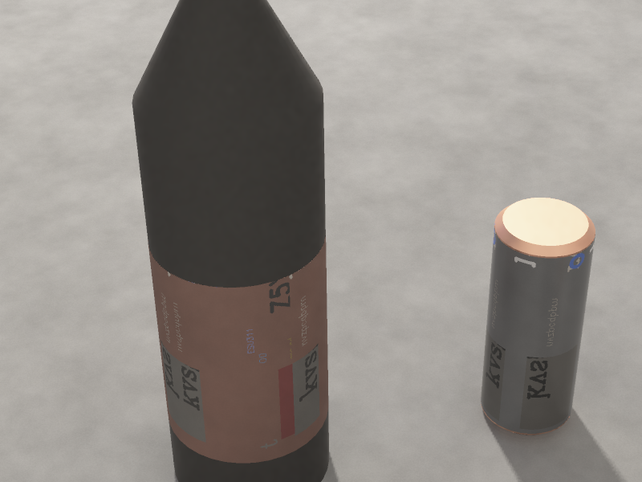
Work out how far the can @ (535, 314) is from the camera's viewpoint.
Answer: It's about 67.3 cm away.
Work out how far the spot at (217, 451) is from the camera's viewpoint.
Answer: It's about 65.7 cm away.
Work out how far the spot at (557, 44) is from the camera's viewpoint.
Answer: It's about 112.9 cm away.
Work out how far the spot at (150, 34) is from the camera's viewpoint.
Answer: It's about 115.7 cm away.
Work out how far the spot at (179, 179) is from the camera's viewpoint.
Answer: It's about 56.3 cm away.
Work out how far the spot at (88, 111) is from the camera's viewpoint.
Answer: It's about 104.4 cm away.
